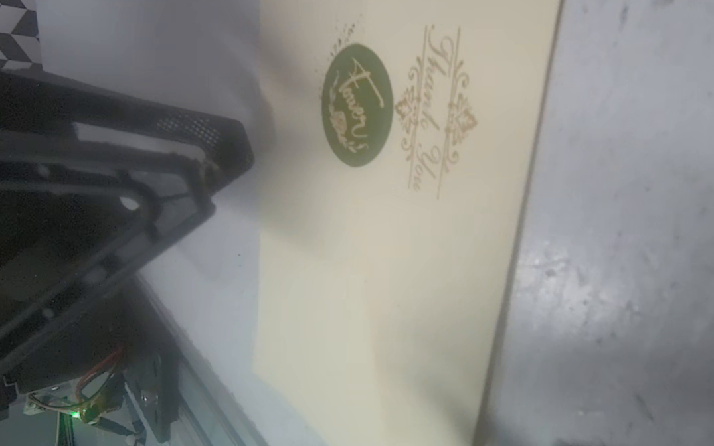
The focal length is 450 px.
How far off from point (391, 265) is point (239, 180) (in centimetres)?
8.5

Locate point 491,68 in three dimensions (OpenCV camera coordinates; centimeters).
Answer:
(2.8, -2.9, 8.9)

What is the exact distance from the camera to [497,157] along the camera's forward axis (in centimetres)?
9.0

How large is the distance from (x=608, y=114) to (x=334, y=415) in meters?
0.121

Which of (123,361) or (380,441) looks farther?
(123,361)

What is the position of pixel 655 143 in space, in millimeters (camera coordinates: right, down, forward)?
(49, -12, 68)

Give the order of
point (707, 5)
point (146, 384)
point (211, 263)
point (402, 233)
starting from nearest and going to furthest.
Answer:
point (707, 5)
point (402, 233)
point (211, 263)
point (146, 384)

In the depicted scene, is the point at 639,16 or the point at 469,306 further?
the point at 469,306

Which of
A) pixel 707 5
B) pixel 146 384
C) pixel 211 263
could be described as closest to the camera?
pixel 707 5

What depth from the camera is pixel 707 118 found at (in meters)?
0.062

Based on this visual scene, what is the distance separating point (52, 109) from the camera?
152mm

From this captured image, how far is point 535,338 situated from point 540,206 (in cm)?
2.6

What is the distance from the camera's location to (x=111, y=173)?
0.388 feet

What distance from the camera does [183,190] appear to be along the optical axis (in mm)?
120

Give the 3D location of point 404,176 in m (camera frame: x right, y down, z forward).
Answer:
(0.013, -0.011, 0.112)

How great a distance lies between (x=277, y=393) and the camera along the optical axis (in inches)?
7.04

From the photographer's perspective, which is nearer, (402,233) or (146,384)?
(402,233)

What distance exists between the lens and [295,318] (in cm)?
16.0

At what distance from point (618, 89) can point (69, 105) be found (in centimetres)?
15.7

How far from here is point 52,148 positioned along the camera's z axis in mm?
111

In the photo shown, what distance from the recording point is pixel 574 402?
3.32 inches

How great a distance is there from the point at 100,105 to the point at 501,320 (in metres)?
0.137

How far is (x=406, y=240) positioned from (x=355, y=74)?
44 mm
